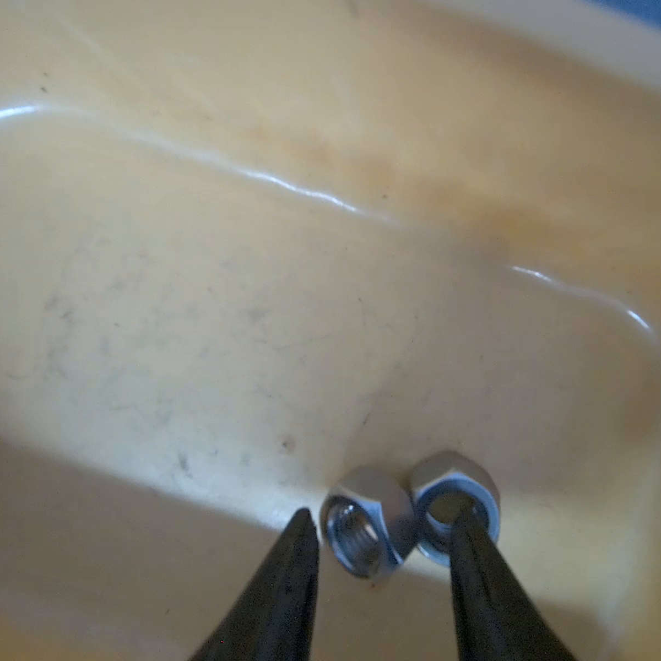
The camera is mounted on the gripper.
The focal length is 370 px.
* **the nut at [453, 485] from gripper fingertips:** 2.2 centimeters
